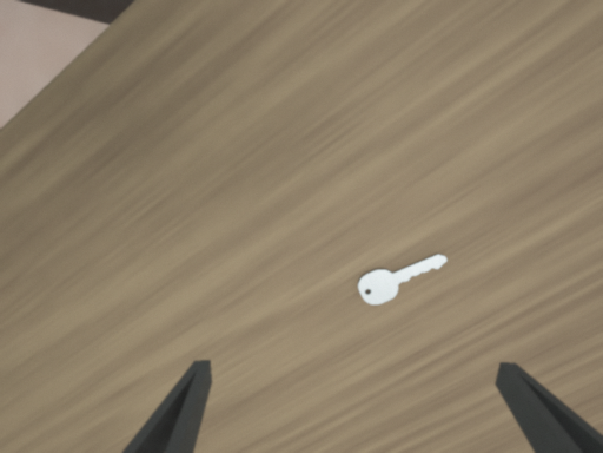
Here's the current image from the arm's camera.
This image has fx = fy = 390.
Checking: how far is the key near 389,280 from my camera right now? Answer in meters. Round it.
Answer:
0.22 meters
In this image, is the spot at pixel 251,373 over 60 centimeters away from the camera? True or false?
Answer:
False
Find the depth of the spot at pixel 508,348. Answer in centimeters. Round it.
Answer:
24 centimeters
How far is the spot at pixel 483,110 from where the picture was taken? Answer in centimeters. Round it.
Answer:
19 centimeters
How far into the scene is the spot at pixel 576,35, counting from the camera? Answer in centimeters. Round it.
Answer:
18 centimeters
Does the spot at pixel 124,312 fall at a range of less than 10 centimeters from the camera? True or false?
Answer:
False
